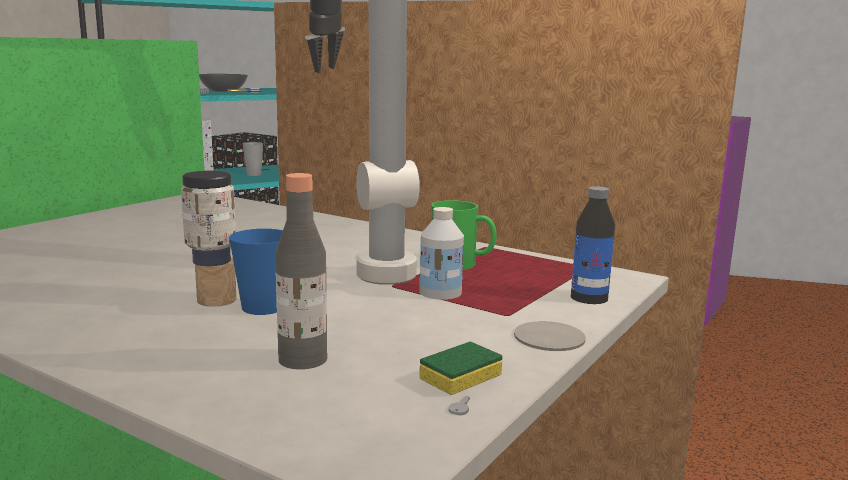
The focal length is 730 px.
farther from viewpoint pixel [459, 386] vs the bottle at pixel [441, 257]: the bottle at pixel [441, 257]
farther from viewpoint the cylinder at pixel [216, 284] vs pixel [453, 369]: the cylinder at pixel [216, 284]
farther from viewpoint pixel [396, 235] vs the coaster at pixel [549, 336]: pixel [396, 235]
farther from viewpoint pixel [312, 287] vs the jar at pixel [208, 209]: the jar at pixel [208, 209]
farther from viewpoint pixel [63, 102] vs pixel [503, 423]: pixel [63, 102]
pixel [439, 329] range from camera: 39.8 in
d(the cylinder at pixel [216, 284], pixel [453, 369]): 16.6 in
